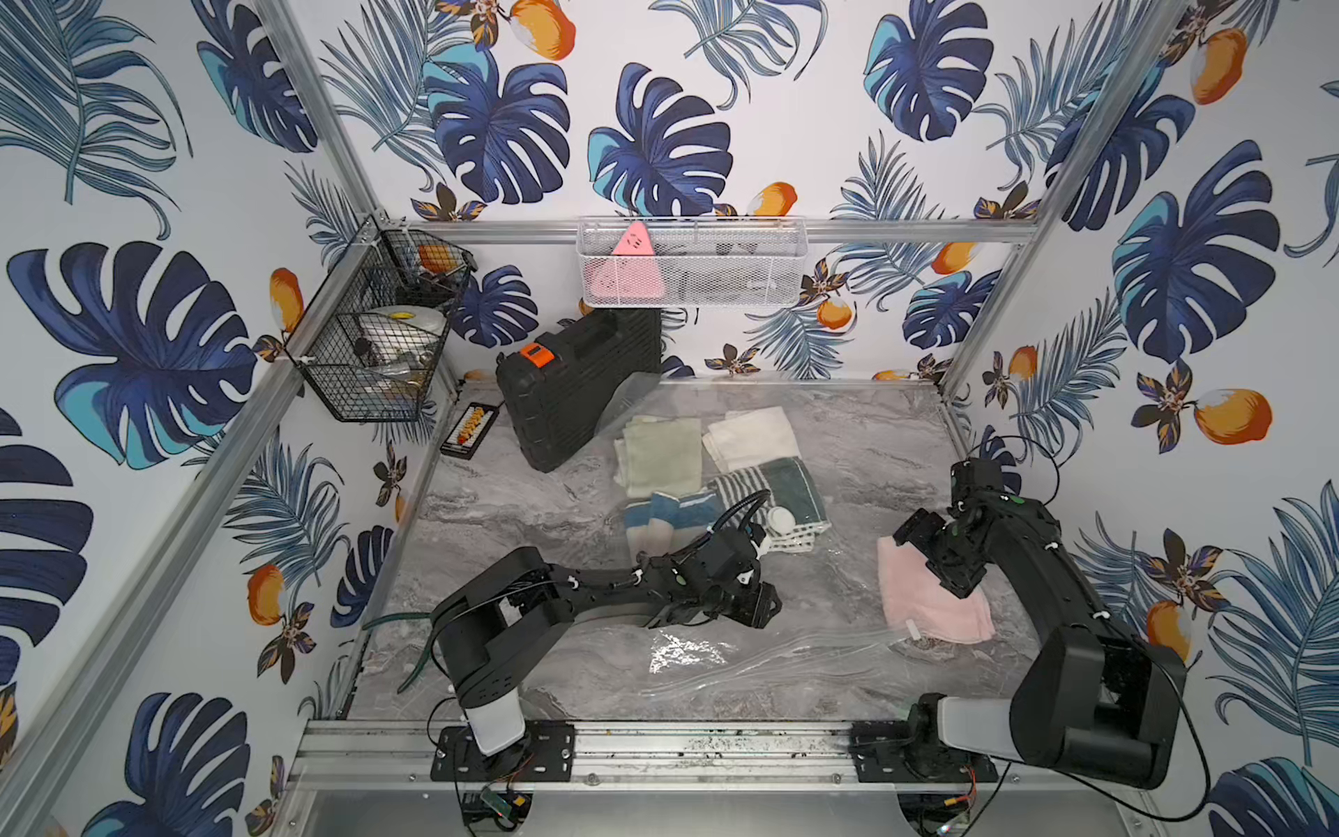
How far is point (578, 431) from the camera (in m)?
1.052
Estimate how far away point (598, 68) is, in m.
0.764
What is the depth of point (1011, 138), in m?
0.843
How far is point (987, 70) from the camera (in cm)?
77.0
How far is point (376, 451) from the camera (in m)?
0.995
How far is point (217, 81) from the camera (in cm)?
63.2
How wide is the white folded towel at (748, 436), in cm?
19.2
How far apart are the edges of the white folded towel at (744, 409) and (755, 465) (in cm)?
13.9
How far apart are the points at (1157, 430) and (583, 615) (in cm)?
80.6
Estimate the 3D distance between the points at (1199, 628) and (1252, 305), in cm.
39.7
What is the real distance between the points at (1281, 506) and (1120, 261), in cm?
41.0
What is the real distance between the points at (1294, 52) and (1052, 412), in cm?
51.7
